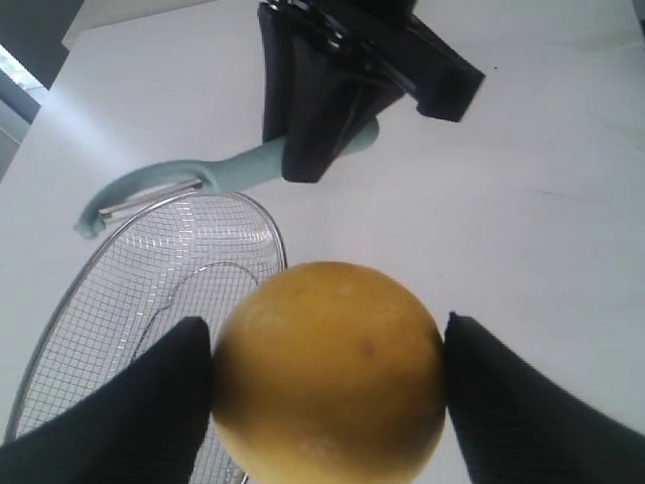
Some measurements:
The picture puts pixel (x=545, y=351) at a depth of 33.3cm.
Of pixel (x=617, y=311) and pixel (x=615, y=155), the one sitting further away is pixel (x=615, y=155).
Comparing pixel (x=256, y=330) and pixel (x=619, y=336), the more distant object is pixel (x=619, y=336).
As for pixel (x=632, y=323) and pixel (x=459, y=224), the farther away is pixel (x=459, y=224).
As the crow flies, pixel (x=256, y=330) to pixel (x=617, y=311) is 30.6cm.
